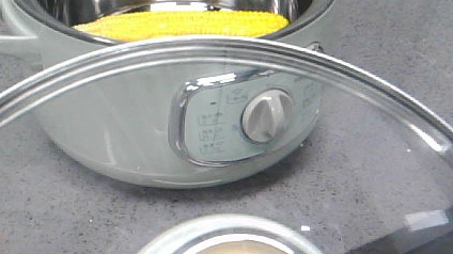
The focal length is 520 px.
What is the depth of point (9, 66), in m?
0.52
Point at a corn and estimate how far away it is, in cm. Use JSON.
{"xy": [134, 26], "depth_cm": 40.9}
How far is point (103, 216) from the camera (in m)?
0.39
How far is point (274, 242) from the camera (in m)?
0.12
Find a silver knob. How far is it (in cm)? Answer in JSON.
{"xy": [266, 116], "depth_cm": 34.6}
